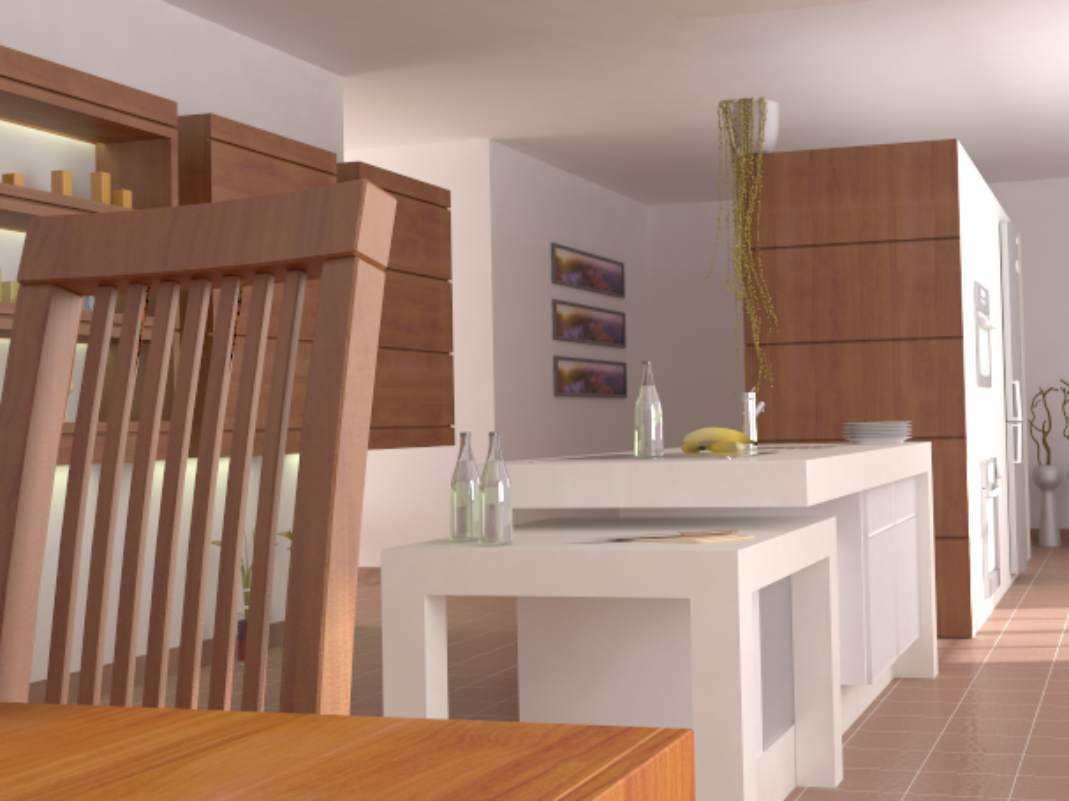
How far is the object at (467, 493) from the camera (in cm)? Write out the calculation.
Edge pixels: (465, 431), (465, 540)
Real size ~ 23.1 cm
Size in the image = 540 - 431 = 109 px
Focal length ~ 1560 px
Depth = focal length * real size / size in the image = 1560 * 23.1 / 109 = 330.6 cm
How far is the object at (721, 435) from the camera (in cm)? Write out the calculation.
Edge pixels: (683, 439), (745, 433)
Real size ~ 17.2 cm
Size in the image = sqrt((745 - 683)**2 + (439 - 433)**2) = 62 px
Depth = focal length * real size / size in the image = 1560 * 17.2 / 62 = 432.8 cm
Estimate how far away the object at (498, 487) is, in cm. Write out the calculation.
Edge pixels: (495, 431), (497, 544)
Real size ~ 23.1 cm
Size in the image = sqrt((497 - 495)**2 + (544 - 431)**2) = 113 px
Depth = focal length * real size / size in the image = 1560 * 23.1 / 113 = 318.9 cm
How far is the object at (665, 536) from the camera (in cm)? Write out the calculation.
Edge pixels: (600, 540), (749, 534)
Real size ~ 30.6 cm
Size in the image = sqrt((749 - 600)**2 + (540 - 534)**2) = 149 px
Depth = focal length * real size / size in the image = 1560 * 30.6 / 149 = 320.4 cm
